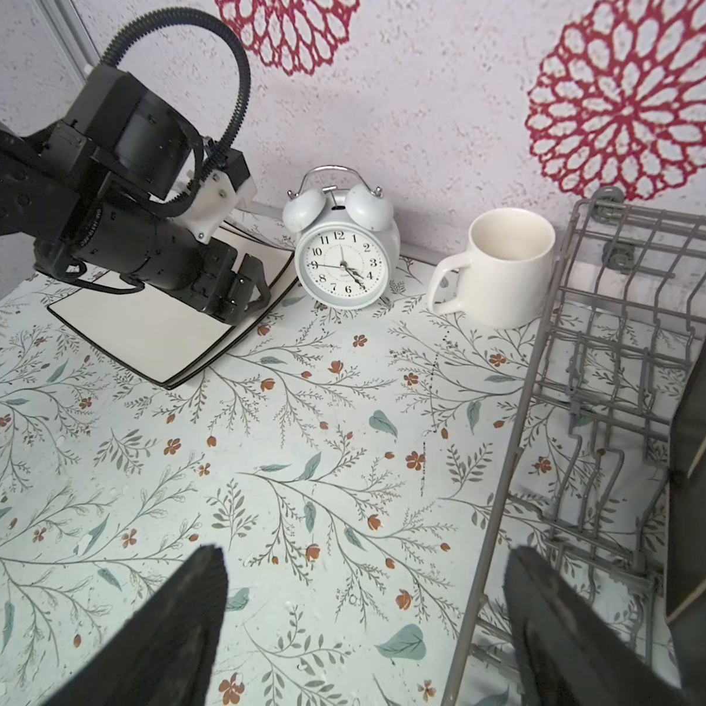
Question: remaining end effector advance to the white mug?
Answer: 294 millimeters

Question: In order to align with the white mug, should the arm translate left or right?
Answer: right

